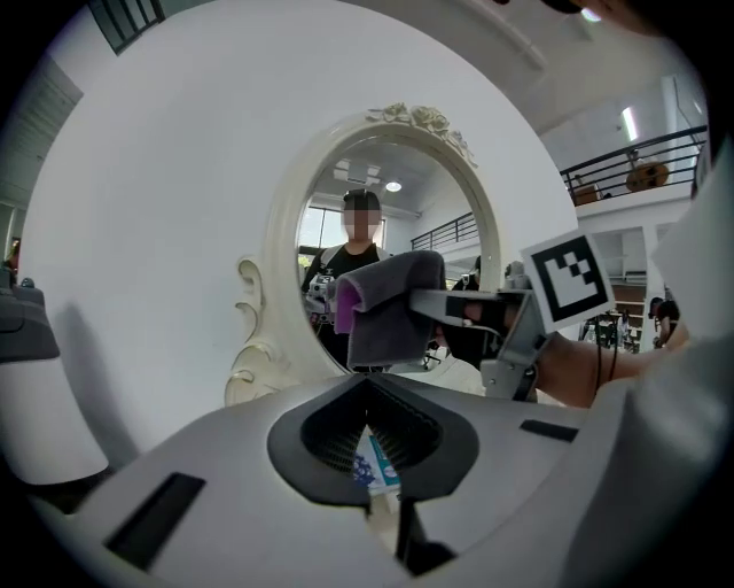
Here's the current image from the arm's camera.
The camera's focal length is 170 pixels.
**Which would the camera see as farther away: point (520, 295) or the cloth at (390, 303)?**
the cloth at (390, 303)

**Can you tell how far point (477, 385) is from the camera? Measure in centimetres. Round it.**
36 cm

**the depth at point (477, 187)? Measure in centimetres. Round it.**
36 cm

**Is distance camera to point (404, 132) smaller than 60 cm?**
yes

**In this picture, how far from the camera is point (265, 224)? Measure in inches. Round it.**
9 in

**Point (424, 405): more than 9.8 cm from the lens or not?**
no

